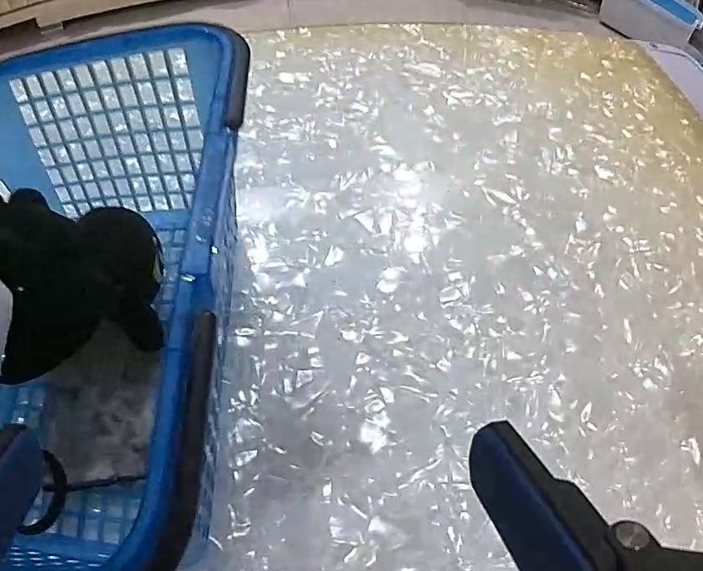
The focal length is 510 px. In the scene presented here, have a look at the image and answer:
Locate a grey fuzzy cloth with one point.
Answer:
(106, 411)

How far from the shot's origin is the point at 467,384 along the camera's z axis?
30.1 cm

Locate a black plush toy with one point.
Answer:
[62,279]

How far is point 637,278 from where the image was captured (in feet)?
1.149

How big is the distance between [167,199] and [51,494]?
8.34 inches

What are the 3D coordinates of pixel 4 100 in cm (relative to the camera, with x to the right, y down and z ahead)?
(-21.2, -11.9, 25.1)

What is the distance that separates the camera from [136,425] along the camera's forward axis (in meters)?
0.261

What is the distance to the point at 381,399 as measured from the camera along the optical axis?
29.3 centimetres

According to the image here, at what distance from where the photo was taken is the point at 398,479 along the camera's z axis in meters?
0.267

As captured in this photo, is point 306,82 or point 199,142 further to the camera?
point 306,82

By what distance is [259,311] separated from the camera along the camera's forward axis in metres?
0.322

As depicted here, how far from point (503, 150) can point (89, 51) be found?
0.329m

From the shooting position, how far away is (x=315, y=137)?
1.368ft

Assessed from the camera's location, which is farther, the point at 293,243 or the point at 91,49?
the point at 293,243

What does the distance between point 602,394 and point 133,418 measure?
0.289 m

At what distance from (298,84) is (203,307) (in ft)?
1.158

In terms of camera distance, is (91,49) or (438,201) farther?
(438,201)

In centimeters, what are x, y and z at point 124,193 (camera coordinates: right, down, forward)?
(-15.7, -6.5, 32.8)

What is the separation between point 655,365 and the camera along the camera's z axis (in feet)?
1.021
